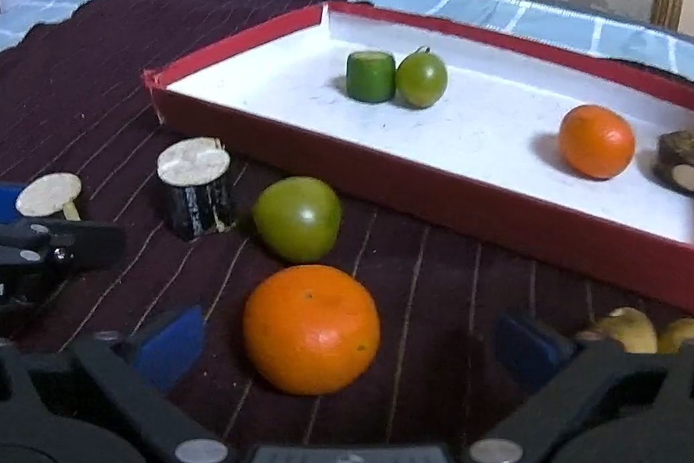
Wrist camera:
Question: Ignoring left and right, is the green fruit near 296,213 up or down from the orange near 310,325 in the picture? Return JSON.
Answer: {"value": "up"}

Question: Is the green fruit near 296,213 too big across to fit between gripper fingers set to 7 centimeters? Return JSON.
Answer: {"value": false}

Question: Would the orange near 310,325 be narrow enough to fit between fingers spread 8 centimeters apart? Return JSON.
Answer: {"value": true}

